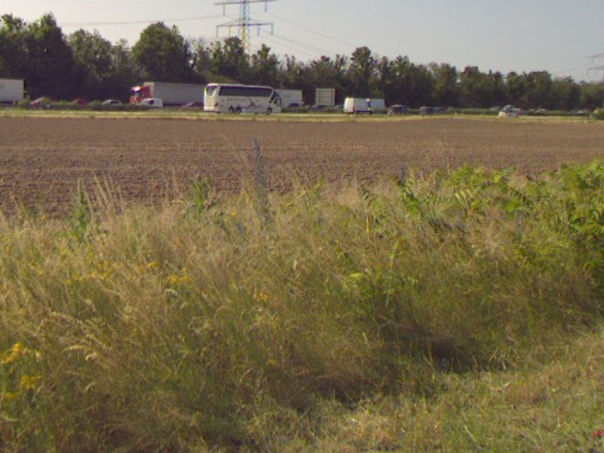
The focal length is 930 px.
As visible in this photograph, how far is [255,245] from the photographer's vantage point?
22.6 ft

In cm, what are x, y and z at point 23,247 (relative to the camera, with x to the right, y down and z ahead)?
(-204, 17, 665)

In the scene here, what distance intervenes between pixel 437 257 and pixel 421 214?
1487 millimetres

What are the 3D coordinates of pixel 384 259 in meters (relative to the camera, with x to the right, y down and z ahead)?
(0.63, 0.24, 7.89)

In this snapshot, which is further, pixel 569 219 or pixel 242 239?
pixel 569 219

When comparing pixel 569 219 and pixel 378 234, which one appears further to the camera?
pixel 569 219

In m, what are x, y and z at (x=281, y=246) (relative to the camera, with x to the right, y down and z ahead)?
(-0.17, 0.14, 6.97)

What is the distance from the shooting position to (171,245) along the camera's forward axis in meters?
7.33

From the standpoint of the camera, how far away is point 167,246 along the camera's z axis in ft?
21.9

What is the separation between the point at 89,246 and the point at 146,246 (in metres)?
0.42

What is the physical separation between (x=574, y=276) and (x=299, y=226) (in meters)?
2.77

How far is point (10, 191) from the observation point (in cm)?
1321

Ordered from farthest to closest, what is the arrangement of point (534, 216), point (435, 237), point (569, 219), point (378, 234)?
1. point (534, 216)
2. point (569, 219)
3. point (435, 237)
4. point (378, 234)

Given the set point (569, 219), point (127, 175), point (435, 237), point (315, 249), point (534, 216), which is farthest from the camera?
point (127, 175)

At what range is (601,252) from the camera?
9.34 m

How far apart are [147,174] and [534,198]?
8.96m

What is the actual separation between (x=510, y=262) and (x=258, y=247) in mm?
2396

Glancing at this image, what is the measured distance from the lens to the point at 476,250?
7906 millimetres

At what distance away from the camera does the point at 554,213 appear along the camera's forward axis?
9540mm

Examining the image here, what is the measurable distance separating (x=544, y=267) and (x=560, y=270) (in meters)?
0.32

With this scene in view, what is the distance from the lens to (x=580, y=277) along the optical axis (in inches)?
347

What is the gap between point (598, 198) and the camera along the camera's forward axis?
9.86 metres

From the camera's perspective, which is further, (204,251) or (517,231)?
(517,231)
